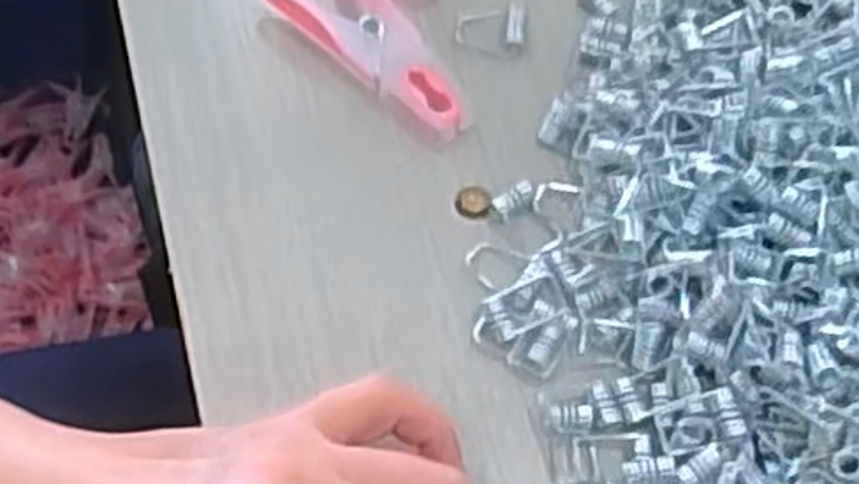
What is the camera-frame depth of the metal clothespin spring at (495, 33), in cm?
37.0
